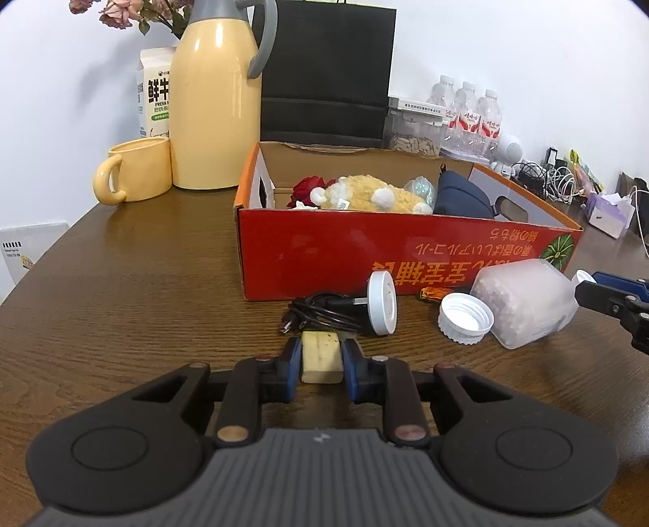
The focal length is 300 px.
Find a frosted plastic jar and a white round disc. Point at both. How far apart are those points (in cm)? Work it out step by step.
Frosted plastic jar: pixel (523, 302), depth ~ 17.0 cm
White round disc: pixel (383, 302), depth ~ 17.1 cm
Gap in the image plane ~ 10.0 cm
Depth gap = 17.1 - 17.0 = 0.1 cm
Total distance = sqrt(gap in the image plane**2 + depth gap**2) = sqrt(10.0**2 + 0.1**2) = 10.0 cm
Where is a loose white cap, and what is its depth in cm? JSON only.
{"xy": [467, 318], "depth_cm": 19.0}
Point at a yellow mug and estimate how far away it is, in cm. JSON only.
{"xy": [138, 170], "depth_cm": 33.4}
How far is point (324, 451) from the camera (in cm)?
5.4
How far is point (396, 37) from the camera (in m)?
0.491
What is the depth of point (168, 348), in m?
0.166
